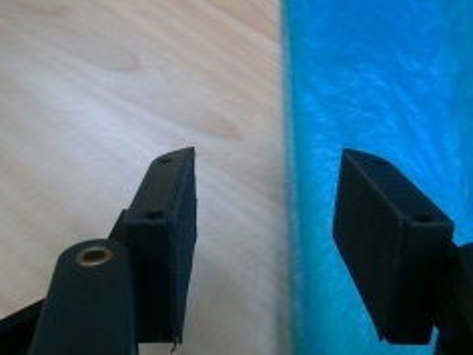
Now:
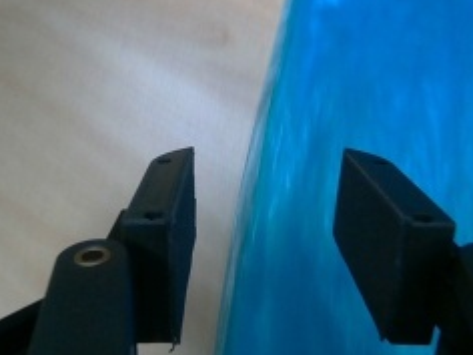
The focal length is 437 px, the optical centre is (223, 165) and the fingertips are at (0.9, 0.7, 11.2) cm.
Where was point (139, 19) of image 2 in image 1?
[56, 41]
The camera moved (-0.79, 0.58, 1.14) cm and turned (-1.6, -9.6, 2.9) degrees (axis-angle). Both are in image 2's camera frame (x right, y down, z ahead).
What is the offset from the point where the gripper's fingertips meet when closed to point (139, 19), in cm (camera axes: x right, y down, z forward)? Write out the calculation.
In image 1: (56, 41)
Lens distortion: small
With the camera's turn undone = (56, 41) rotated by (1.6, 9.6, -2.9) degrees = (129, 41)
Disparity in y = 41 - 19 = 22 px
Pixels from centre = 41 - 165 = -124 px
Depth = (focal length * move down - pixels from centre * move ahead) / disparity = (437 * 0.58 - (-124) * 1.14) / 22 = (253.46 - (-141.36)) / 22 = 394.82 / 22 = 17.9 cm
Right of the camera = (x - centre x) * depth / focal length = (139 - 223) * 17.9 / 437 = -3.4 cm
Down from the camera = (y - centre y) * depth / focal length = (19 - 165) * 17.9 / 437 = -6.0 cm
From the fingertips = (right, down, depth) - fingertips = (-3.4, -6.0, 17.9) - (0.9, 0.7, 11.2) = (-4.3, -6.7, 6.7) cm
Between the fingers? no
